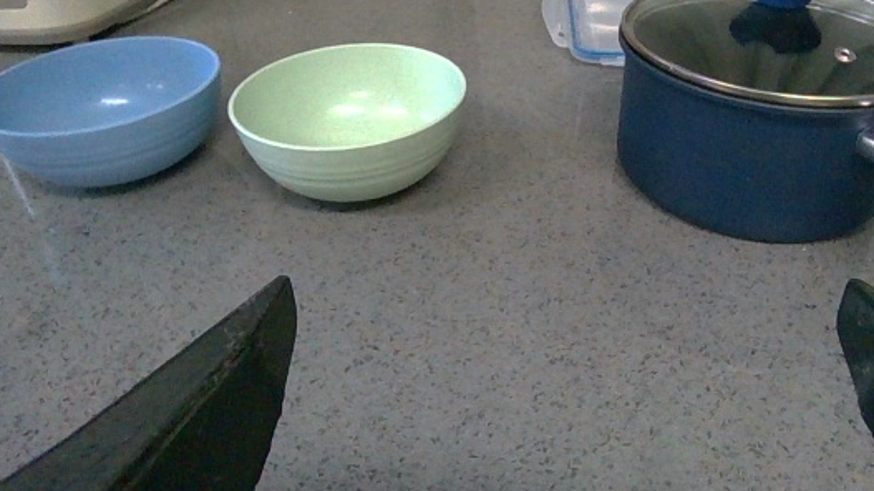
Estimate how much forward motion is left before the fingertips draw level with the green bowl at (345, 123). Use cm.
29.8 centimeters
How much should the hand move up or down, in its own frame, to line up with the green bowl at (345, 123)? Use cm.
12.9 centimeters down
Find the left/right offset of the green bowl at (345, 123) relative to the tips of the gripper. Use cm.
10.8 centimeters left
